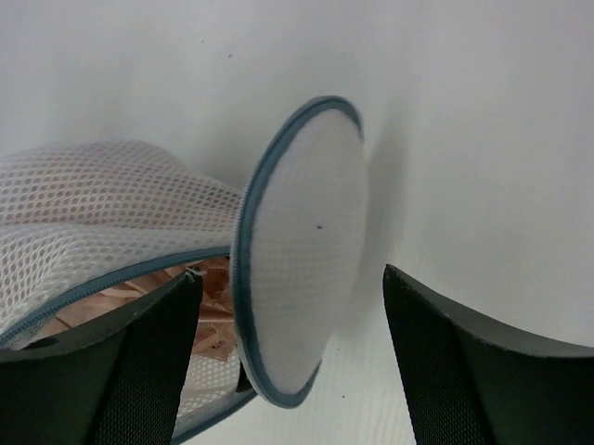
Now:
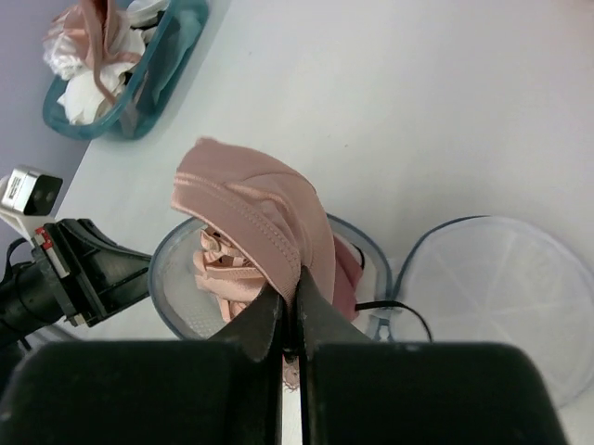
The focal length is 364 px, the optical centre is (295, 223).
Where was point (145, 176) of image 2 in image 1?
out of view
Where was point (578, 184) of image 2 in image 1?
[519, 111]
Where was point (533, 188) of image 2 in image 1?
[471, 117]
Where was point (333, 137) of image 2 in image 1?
[211, 42]
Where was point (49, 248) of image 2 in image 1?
moved
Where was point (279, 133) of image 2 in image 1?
[128, 34]
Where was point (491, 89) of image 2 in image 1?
out of view
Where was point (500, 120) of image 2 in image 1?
[433, 24]
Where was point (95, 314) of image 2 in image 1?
moved
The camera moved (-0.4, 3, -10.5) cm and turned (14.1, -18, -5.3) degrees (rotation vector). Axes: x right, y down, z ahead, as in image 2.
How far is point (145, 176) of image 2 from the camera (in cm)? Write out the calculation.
In image 1: out of view, so can't triangulate
Depth by eye ≈ 59.0 cm
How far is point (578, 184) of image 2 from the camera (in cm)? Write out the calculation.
In image 1: (519, 111)
Lens distortion: small
Corrected for the turn = (519, 111) rotated by (-14.1, 18, 5.3) degrees = (714, 218)
Disparity in x = 714 − 578 = 136 px
Pixels from centre = 714 − 295 = 419 px
Depth = (focal length × move right − pixels from centre × move ahead) / disparity = (364 × (-0.4) − 419 × (-10.5)) / 136 = (-145.6 − (-4399.5)) / 136 = 4253.9 / 136 = 31.3 cm
